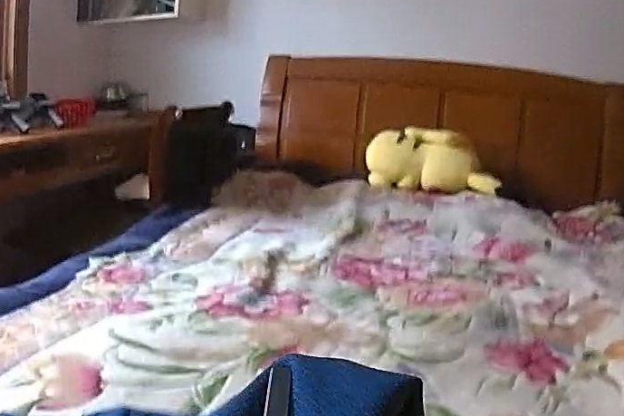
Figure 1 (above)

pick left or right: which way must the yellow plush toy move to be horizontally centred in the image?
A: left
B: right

A

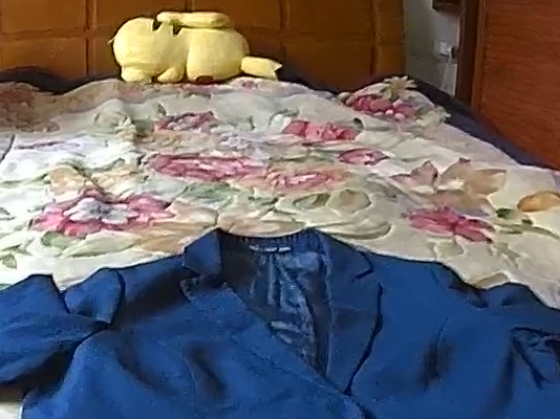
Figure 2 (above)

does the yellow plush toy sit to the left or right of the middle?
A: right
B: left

B

